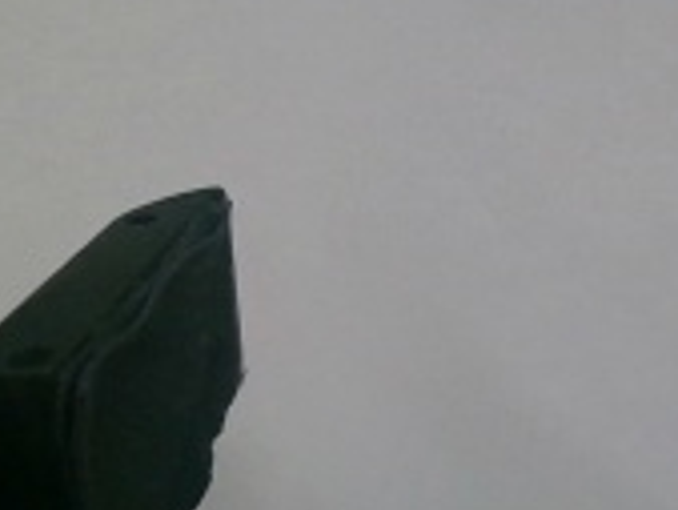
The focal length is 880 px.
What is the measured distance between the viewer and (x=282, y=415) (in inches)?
6.79

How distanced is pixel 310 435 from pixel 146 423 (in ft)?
0.319

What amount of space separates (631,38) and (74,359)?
0.305 meters

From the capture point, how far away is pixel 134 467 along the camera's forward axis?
7.5 centimetres

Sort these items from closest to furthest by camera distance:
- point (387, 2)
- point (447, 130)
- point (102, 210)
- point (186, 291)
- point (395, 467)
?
point (186, 291)
point (395, 467)
point (102, 210)
point (447, 130)
point (387, 2)

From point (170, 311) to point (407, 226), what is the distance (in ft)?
0.463

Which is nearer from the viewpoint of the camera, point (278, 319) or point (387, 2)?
point (278, 319)

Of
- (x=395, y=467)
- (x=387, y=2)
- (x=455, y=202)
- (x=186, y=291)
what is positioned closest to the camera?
(x=186, y=291)

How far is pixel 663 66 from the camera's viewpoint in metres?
0.317

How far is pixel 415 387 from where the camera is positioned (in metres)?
0.185

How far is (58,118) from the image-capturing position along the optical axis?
210mm

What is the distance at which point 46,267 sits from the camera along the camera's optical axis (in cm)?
18.2

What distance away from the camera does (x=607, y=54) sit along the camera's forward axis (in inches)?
12.23

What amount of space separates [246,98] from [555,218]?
89 mm

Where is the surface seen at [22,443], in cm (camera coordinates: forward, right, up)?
(6.7, -2.2, -1.3)

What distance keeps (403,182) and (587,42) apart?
12.6cm

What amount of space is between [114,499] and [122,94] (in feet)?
0.541

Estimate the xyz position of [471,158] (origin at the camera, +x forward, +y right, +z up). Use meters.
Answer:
(0.243, 0.038, 0.027)

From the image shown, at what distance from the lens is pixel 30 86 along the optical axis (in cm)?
21.5

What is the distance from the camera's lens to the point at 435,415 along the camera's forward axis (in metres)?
0.181

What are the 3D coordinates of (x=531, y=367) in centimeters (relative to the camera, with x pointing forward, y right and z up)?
(19.7, 4.4, -2.6)

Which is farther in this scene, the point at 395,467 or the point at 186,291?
the point at 395,467

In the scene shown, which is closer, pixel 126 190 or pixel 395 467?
pixel 395 467
